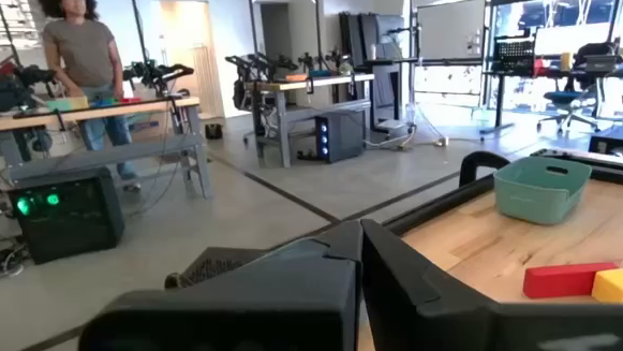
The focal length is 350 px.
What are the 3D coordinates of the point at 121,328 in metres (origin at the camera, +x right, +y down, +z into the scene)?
(-0.019, 0.016, 0.036)

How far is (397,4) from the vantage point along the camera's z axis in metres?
4.551

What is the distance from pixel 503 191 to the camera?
20.11 inches

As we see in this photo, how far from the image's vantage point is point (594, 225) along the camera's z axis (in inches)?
18.71

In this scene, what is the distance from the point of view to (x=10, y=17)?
108.12 inches

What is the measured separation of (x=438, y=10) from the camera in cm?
430.2

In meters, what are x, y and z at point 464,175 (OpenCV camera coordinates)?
(0.322, 0.000, 0.715)

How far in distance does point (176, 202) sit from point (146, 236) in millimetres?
571

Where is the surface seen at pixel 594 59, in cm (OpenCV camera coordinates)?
(269.7, -110.3, 316.5)

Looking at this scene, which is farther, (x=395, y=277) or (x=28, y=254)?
(x=28, y=254)

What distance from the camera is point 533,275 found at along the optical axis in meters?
0.345

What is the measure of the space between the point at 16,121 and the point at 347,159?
103.45 inches

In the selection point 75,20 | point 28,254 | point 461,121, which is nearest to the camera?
point 28,254

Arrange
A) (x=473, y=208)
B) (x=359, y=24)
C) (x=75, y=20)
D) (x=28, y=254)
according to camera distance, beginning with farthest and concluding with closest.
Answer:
1. (x=359, y=24)
2. (x=75, y=20)
3. (x=28, y=254)
4. (x=473, y=208)

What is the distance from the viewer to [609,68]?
10.107ft

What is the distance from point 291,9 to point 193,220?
299.2 cm

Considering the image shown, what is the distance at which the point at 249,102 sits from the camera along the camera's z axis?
3.693m

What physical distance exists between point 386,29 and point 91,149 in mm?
3359

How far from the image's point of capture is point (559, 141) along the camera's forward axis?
11.461ft

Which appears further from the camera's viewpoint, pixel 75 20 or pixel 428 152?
pixel 428 152

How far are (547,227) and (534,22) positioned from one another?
173.42 inches

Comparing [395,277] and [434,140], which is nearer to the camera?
[395,277]

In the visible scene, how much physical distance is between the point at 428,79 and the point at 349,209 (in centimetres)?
315.2
